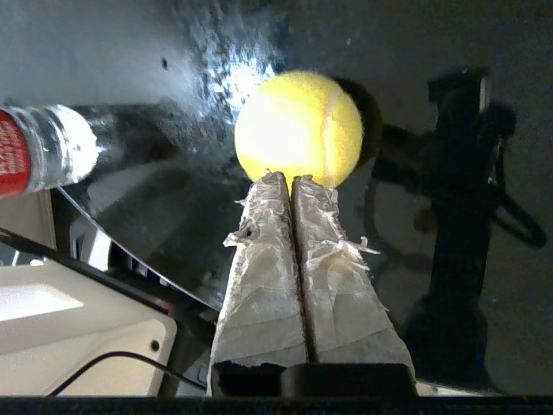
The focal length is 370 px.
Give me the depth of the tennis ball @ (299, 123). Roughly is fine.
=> 18 centimeters
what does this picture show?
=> A taped two-finger gripper with its tips at a yellow tennis ball on a shiny black table, with part of a red-labelled bottle off to the left.
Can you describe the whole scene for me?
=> A yellow tennis ball sits on a glossy black tabletop, right at the tips of two gripper fingers wrapped in worn silvery tape. A clear bottle with a red label is partly in view on the left, and the table's curved edge runs below it. Past the edge there's a pale plastic object with a black cable, and the shiny surface shows dark reflections on the right.
